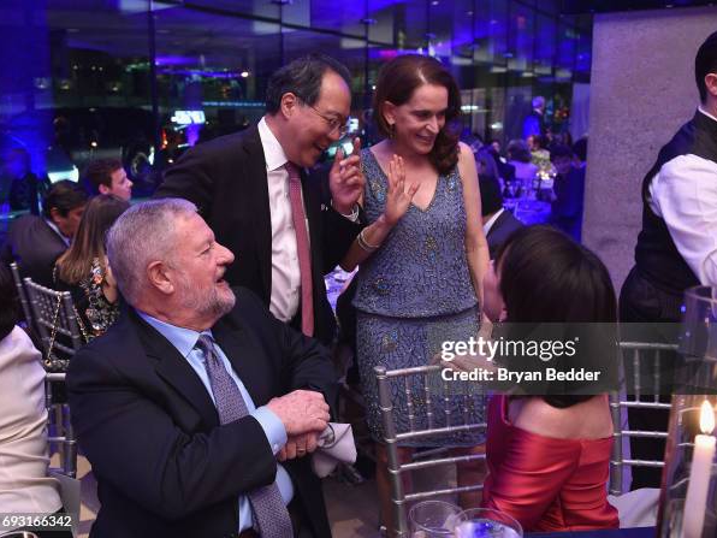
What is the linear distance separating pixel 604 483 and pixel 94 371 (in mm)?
1047

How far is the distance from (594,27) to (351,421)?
244cm

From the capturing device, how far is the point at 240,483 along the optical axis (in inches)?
54.9

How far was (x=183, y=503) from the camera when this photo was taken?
1.33 m

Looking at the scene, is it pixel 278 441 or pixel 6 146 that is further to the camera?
pixel 6 146

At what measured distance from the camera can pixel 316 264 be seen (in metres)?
2.21

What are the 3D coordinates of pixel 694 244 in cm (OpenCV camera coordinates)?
(92, -7, 186)

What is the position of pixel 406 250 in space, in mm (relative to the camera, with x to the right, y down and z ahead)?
(154, -59, 2199)

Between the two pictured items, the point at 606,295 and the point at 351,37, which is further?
the point at 351,37

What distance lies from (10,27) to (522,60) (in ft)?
38.1

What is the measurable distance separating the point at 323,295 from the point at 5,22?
4.69 metres

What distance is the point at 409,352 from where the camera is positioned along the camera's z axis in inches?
87.3

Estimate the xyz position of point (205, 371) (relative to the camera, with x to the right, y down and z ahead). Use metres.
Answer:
(-0.36, 0.24, 1.57)

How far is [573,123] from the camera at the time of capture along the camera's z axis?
48.3 ft

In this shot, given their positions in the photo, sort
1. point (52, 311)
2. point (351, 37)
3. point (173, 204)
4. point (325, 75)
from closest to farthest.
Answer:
1. point (173, 204)
2. point (325, 75)
3. point (52, 311)
4. point (351, 37)

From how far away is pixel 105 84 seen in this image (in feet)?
20.2

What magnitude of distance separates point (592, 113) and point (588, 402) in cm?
275

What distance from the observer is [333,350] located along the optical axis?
2983 millimetres

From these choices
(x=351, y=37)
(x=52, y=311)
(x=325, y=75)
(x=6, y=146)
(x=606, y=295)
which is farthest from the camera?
(x=351, y=37)

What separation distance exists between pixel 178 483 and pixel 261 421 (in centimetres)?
21

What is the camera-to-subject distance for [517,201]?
955 centimetres

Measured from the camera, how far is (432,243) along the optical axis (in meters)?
2.20

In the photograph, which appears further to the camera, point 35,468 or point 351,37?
point 351,37
